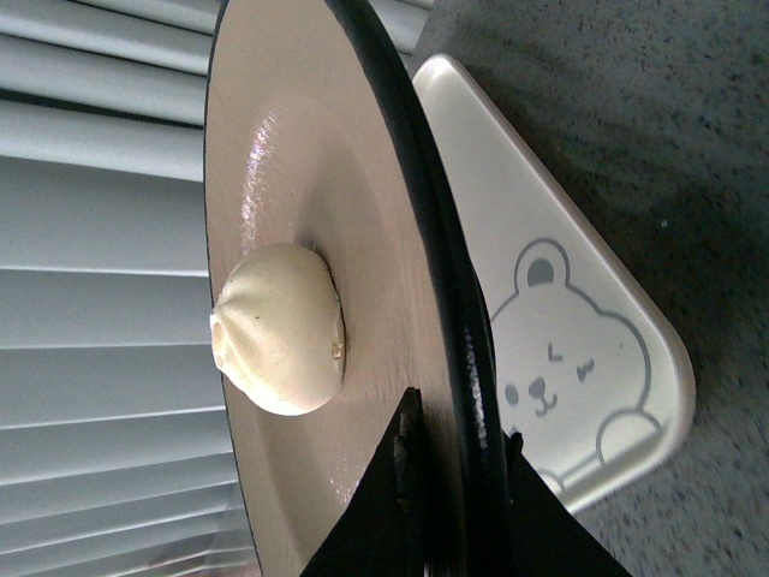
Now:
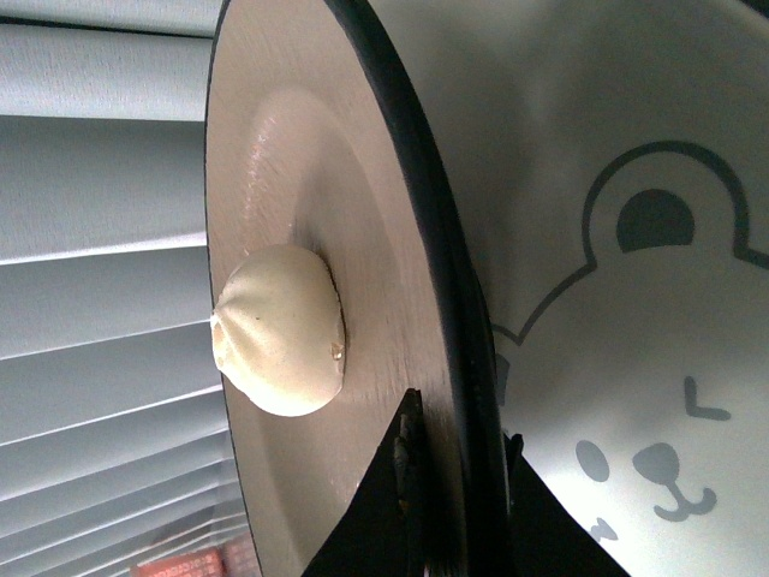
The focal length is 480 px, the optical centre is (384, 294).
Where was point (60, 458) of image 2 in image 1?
[108, 447]
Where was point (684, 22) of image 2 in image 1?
[553, 193]
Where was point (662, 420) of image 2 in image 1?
[539, 364]
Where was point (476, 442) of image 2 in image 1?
on the gripper
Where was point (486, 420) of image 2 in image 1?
on the gripper
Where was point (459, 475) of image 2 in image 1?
on the gripper
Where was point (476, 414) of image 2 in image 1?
on the gripper
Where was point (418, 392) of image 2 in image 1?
on the gripper
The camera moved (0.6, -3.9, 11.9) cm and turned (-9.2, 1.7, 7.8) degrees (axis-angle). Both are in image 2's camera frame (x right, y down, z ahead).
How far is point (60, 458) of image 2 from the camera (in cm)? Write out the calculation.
Match in image 1: (108, 447)
Lens distortion: small
Without the rotation = (108, 447) rotated by (9.2, -1.7, -7.8) degrees = (119, 403)
Disparity in x = 119 − 60 = 59 px
Pixels from centre = 119 − 384 = -265 px
Depth = (focal length × move right − pixels from centre × move ahead) ÷ disparity = (480 × 0.6 − (-265) × 11.9) ÷ 59 = (288 − (-3153.5)) ÷ 59 = 3441.5 ÷ 59 = 58.3 cm
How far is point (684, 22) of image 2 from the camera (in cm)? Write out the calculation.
Match in image 1: (553, 193)
Lens distortion: small
Without the rotation = (553, 193) rotated by (9.2, -1.7, -7.8) degrees = (524, 88)
Disparity in x = 524 − 684 = -160 px
Pixels from centre = 524 − 384 = 140 px
Depth = (focal length × move right − pixels from centre × move ahead) ÷ disparity = (480 × 0.6 − 140 × 11.9) ÷ (-160) = (288 − 1666) ÷ (-160) = -1378 ÷ (-160) = 8.6 cm
